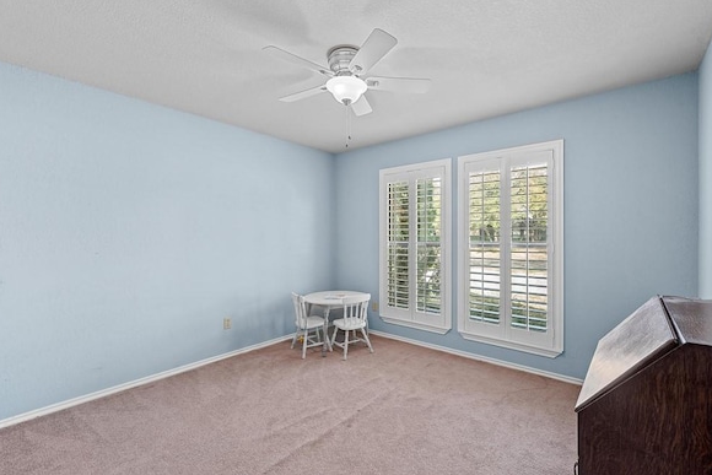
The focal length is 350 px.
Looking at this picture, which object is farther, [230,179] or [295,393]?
[230,179]

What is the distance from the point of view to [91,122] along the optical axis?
9.53 ft

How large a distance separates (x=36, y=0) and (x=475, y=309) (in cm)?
388

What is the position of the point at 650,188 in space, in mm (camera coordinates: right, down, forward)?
(2287, -381, 2642)

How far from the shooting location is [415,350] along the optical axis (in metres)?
3.92

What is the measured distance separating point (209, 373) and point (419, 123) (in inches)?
127

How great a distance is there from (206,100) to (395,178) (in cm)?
221

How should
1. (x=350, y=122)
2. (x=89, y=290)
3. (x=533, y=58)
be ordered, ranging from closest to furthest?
(x=533, y=58)
(x=89, y=290)
(x=350, y=122)

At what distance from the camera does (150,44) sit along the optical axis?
7.40 feet

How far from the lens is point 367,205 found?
15.3 feet

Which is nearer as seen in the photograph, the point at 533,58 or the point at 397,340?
the point at 533,58

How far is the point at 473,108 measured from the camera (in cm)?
325

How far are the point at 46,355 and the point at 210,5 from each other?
8.85ft

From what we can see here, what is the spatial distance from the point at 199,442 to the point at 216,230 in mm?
2073

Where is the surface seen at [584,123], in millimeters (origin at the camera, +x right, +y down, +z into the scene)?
(1971, -980, 2944)

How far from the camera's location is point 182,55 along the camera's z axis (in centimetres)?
238

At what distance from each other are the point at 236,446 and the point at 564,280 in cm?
286

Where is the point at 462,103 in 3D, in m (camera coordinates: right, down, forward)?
(0.96, -1.20, 3.13)

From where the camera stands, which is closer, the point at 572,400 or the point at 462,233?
the point at 572,400

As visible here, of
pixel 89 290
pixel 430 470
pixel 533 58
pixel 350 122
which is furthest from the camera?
pixel 350 122

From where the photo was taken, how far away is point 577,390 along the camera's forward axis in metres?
2.86

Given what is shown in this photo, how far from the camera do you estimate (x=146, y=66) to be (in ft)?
8.36

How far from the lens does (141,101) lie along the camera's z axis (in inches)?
125
